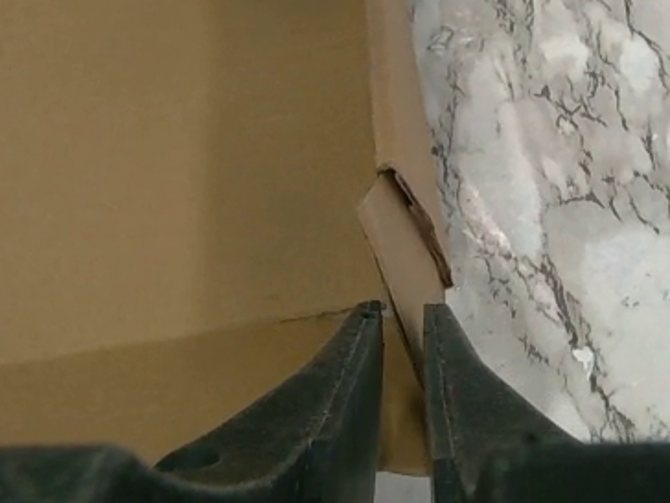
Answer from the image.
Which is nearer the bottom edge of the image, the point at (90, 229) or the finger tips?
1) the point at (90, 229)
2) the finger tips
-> 2
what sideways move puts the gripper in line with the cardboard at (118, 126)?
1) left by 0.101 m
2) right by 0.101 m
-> 1
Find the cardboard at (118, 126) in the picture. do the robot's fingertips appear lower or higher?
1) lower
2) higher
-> 1
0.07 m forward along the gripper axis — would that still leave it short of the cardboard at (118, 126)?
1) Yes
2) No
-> 1
